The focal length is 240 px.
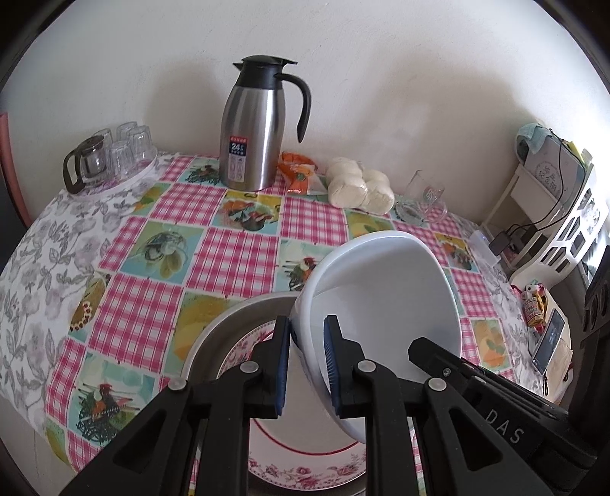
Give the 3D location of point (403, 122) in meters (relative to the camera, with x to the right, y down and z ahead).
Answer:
(0.256, -0.358, 0.482)

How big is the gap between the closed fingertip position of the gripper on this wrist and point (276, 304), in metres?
0.127

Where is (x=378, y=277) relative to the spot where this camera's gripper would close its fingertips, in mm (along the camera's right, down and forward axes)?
(50, -25, 22)

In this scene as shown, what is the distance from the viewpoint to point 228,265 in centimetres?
33.3

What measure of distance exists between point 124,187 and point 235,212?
29.0 centimetres

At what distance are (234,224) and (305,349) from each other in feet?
1.109

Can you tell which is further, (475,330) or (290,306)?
(475,330)

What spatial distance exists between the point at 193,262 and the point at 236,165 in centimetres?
21.1

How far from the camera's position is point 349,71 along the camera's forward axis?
15.61 inches

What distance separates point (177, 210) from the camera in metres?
0.378

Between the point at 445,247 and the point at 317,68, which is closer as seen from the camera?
the point at 317,68

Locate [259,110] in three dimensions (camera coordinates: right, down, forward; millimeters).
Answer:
(-79, -269, 344)

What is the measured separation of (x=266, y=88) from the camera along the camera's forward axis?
12.63 inches

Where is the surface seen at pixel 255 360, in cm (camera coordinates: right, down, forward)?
(-1.9, 3.8, 8.4)

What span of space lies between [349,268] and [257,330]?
0.129 meters

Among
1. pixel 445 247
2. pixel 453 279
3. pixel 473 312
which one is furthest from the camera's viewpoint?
pixel 445 247

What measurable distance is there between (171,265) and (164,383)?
171mm

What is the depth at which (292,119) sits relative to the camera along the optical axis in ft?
1.626

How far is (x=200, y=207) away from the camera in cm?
39.3

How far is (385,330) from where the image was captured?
154 millimetres

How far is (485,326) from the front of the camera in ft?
1.184

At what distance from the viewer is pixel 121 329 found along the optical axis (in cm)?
22.7

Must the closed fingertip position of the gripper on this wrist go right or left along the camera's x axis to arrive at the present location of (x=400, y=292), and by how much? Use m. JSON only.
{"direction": "right", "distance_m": 0.066}

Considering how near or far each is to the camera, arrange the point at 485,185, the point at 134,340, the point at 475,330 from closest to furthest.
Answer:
the point at 134,340 → the point at 475,330 → the point at 485,185

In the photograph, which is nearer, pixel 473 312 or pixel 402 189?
pixel 473 312

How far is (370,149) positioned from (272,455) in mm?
646

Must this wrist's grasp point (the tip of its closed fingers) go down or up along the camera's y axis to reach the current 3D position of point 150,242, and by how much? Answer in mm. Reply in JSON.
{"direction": "up", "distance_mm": 68}
